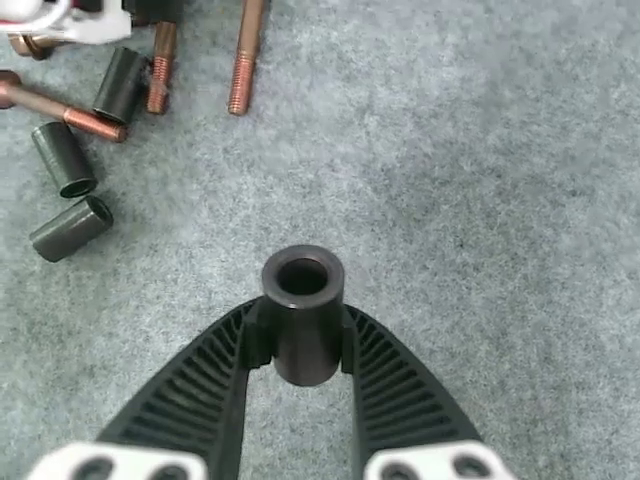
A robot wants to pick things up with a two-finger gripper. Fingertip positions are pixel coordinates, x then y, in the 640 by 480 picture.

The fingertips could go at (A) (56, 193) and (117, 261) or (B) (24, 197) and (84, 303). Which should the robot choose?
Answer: B

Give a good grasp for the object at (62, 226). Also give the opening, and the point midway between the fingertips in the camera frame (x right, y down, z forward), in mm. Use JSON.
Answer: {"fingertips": [[18, 273], [148, 204]], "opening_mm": 76, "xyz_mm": [-124, -1, 228]}

